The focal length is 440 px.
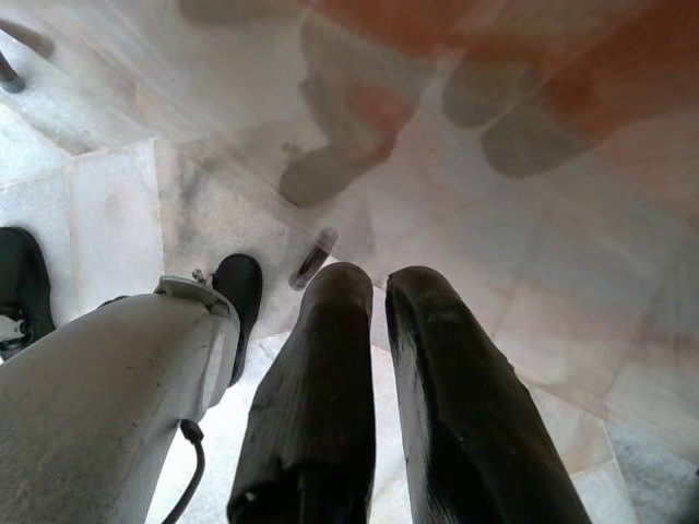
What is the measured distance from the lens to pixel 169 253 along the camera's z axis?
0.65 m

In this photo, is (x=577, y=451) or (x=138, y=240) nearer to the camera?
(x=138, y=240)

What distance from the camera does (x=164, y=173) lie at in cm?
63.9

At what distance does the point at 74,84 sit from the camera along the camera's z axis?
2.025 ft

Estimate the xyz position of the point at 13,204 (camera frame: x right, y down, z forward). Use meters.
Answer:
(-0.471, -0.070, 0.618)

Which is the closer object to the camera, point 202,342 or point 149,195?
point 202,342

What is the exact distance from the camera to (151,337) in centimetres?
21.9

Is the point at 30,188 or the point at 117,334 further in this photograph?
the point at 30,188

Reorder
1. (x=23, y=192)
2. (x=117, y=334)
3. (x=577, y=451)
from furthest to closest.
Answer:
(x=577, y=451) > (x=23, y=192) > (x=117, y=334)

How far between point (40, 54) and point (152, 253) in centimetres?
31.5

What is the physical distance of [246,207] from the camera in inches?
25.82

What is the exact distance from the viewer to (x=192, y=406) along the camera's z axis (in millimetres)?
259

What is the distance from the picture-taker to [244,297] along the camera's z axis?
613mm

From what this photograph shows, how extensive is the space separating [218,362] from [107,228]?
39.1cm

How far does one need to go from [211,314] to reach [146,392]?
0.13m

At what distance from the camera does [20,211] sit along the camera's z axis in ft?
2.03

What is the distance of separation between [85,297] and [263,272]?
259mm

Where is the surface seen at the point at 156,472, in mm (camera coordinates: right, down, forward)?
(-82, 94, 188)

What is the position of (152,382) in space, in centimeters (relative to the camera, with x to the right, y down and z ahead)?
(-8.8, 5.8, 19.7)

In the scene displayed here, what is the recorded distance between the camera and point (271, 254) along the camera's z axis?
665mm

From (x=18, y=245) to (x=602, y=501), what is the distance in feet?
3.38

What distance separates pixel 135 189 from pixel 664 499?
1041 mm

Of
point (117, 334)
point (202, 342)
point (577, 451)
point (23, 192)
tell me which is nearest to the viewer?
point (117, 334)
